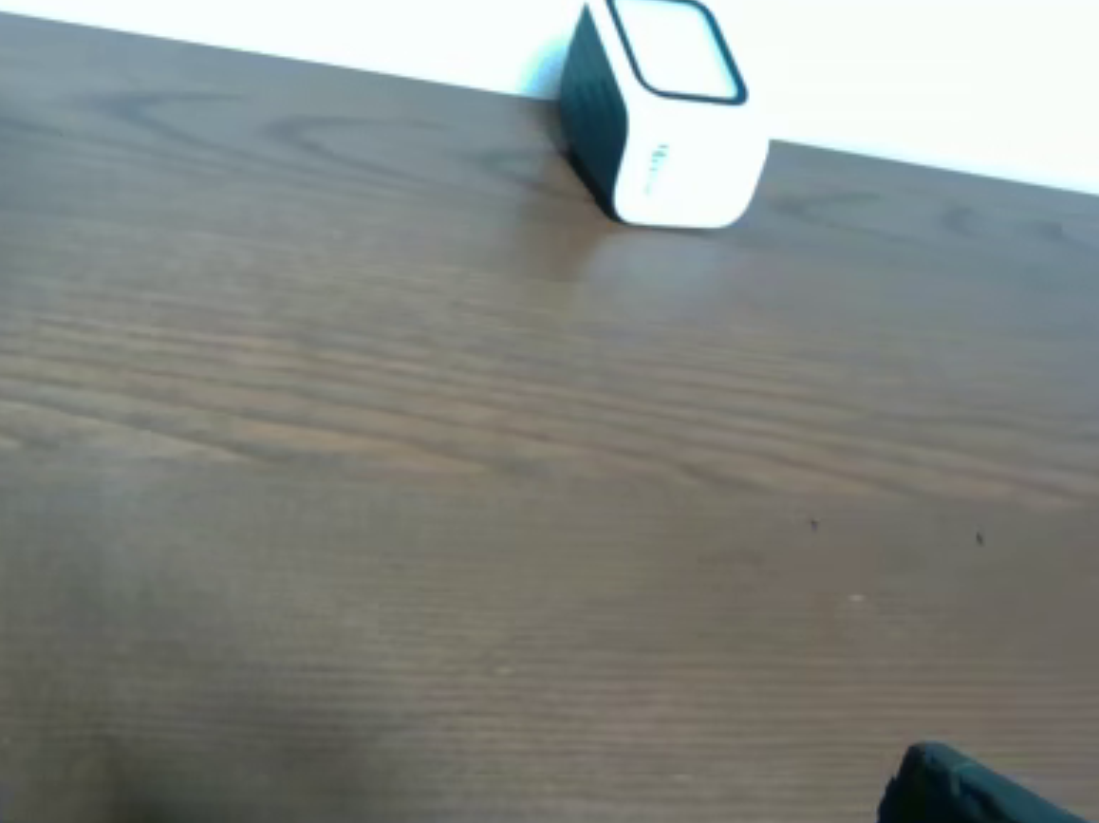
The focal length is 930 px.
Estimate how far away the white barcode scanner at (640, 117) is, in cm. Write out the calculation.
Physical span ≈ 9.6 cm
Endpoints: (570, 147), (739, 77)
Span in the image = √((739 − 570)² + (147 − 77)²) = 183 px
Depth = focal length × physical span ÷ span in the image = 930 × 9.6 ÷ 183 = 48.8 cm
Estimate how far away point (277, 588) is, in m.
0.285
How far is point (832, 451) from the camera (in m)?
0.398
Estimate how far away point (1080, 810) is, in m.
0.290
